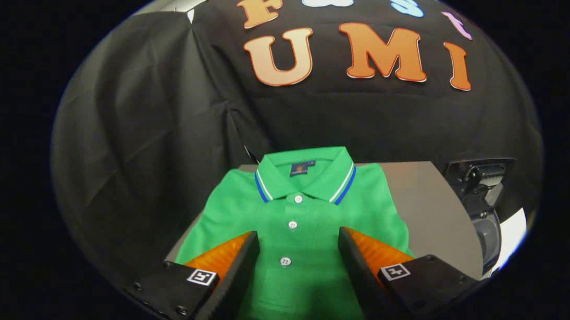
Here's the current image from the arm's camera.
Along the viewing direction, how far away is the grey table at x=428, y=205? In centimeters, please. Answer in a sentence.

The estimated depth of the grey table at x=428, y=205 from the camera is 17.3 cm.

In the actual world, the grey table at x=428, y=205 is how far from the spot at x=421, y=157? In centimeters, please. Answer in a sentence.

Going straight from the grey table at x=428, y=205 to the spot at x=421, y=157 covers 78.8 cm.

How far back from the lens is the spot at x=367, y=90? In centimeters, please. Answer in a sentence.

The range from the camera to the spot at x=367, y=90 is 66.0 cm.

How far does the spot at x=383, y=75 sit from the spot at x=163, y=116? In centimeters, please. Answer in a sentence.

The actual distance between the spot at x=163, y=116 and the spot at x=383, y=75 is close to 102.3 cm.

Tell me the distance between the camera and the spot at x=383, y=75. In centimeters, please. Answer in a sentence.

The spot at x=383, y=75 appears at a camera distance of 58.0 cm.

